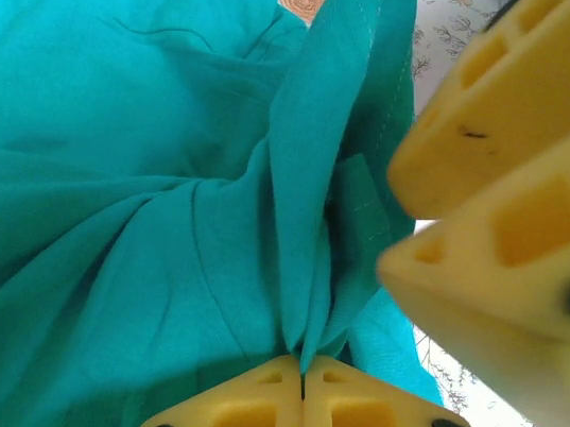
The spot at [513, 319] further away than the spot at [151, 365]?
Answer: No.
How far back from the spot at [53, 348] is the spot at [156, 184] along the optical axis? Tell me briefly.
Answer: by 0.029 m
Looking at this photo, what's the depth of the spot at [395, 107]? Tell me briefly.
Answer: Roughly 0.098 m.
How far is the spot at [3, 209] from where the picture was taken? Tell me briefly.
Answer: Looks like 0.103 m.
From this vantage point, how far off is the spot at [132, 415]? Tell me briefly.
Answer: Roughly 0.085 m.
